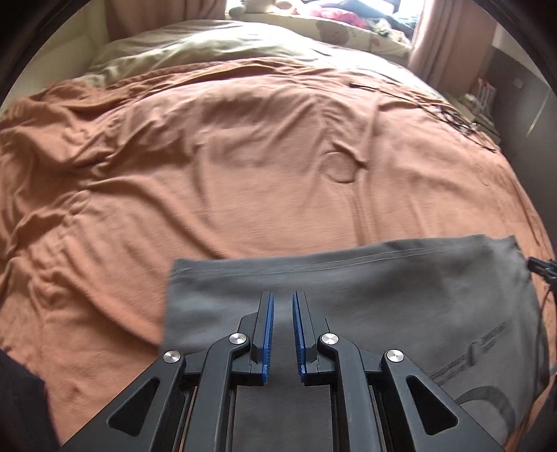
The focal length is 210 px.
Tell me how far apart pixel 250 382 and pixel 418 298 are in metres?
0.178

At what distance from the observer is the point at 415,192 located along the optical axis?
0.239 m

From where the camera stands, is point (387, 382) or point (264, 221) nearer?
point (387, 382)

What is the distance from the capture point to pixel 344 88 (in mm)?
370

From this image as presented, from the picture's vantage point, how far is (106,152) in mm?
231

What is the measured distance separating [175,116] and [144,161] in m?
0.083

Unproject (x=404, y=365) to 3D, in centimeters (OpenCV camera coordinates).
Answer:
(4.4, 4.4, 5.7)

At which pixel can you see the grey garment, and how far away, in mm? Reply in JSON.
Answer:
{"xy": [365, 299], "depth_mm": 165}

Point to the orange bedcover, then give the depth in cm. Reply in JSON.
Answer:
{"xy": [243, 174], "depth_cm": 23.8}

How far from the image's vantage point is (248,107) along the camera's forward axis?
279 mm

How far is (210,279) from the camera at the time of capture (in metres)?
0.168

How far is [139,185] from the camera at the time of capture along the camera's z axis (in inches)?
8.58

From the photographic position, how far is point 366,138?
270 mm

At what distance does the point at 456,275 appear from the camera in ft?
0.580

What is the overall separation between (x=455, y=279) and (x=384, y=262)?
102 millimetres

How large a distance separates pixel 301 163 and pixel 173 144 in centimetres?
17.4

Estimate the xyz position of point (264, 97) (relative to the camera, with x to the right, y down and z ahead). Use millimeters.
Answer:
(-24, -229, 285)

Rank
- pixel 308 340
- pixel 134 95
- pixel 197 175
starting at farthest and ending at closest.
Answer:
pixel 134 95 > pixel 197 175 > pixel 308 340

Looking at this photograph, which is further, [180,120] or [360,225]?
[180,120]
